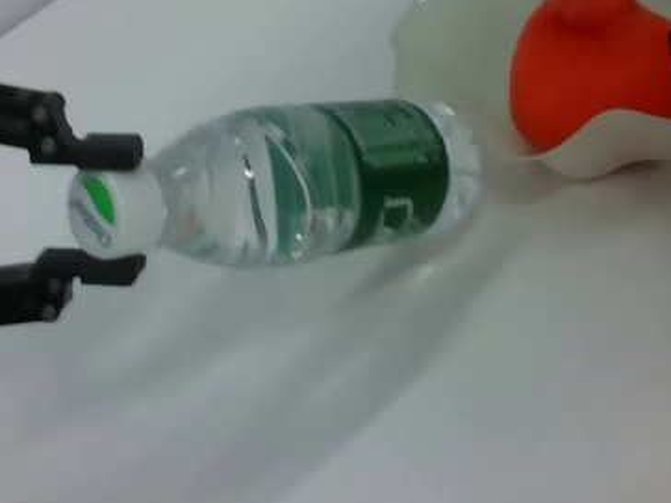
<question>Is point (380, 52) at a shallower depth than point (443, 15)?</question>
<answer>no</answer>
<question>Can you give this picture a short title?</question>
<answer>Gripper at a bottle's cap</answer>
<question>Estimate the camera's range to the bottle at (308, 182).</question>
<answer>roughly 422 millimetres</answer>
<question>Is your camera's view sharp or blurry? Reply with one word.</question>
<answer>Blurry</answer>
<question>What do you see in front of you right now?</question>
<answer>A clear plastic bottle with a green label lies across a pale surface with its white cap between two black gripper fingers, and a bright red object sits in something pale nearby.</answer>
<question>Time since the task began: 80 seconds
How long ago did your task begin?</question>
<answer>The task began 80 seconds ago.</answer>
